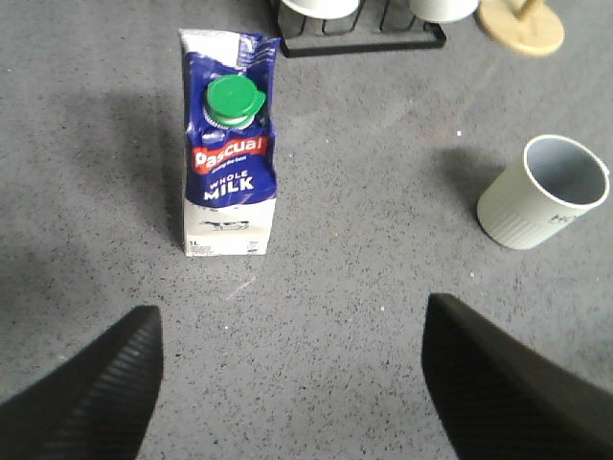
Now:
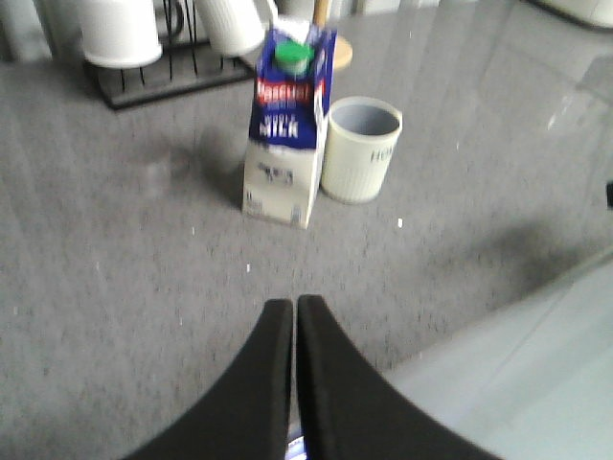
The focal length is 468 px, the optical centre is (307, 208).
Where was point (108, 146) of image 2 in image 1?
[275, 101]
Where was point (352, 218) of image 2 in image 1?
[507, 269]
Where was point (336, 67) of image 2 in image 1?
[533, 58]
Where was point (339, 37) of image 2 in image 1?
[549, 12]
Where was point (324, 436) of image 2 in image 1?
on the gripper
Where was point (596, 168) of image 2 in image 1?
out of view
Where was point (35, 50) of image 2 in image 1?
out of view
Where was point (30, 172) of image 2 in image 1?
hidden
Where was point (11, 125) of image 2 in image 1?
hidden
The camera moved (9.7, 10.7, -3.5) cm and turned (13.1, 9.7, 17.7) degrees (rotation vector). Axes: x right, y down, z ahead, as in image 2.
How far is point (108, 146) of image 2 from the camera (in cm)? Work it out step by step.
In image 1: (275, 101)
Lens distortion: small
With the camera's turn undone = (275, 101) rotated by (-13.1, -9.7, -17.7) degrees = (181, 234)
Shift in y = 234 - 146 = 88 px
Pixels from centre = 234 - 208 = 26 px
Depth = (focal length * move down - pixels from centre * move ahead) / shift = (468 * 10.7 - 26 * (-3.5)) / 88 = (5007.6 - (-91)) / 88 = 5098.6 / 88 = 57.9 cm
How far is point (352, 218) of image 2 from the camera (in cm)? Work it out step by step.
In image 1: (507, 269)
Lens distortion: small
With the camera's turn undone = (507, 269) rotated by (-13.1, -9.7, -17.7) degrees = (451, 322)
Shift in y = 322 - 218 = 104 px
Pixels from centre = 322 - 208 = 114 px
Depth = (focal length * move down - pixels from centre * move ahead) / shift = (468 * 10.7 - 114 * (-3.5)) / 104 = (5007.6 - (-399)) / 104 = 5406.6 / 104 = 52.0 cm
